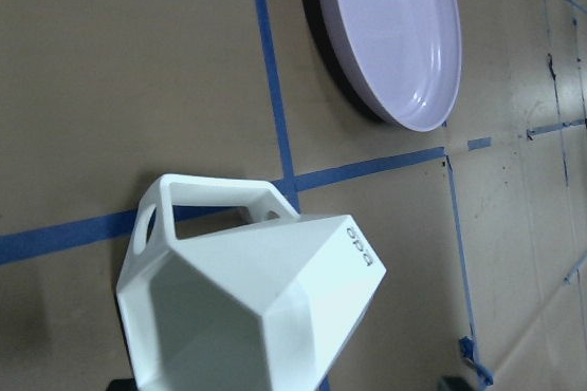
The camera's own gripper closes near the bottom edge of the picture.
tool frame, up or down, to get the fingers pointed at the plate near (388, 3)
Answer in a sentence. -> To aim directly at the plate near (388, 3), the end effector must shift, in its own frame, up.
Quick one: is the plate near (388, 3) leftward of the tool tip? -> No
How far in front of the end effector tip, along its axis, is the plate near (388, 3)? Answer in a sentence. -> Along the gripper's pointing direction, the plate near (388, 3) lies ahead of the fingertips by 25.3 cm.
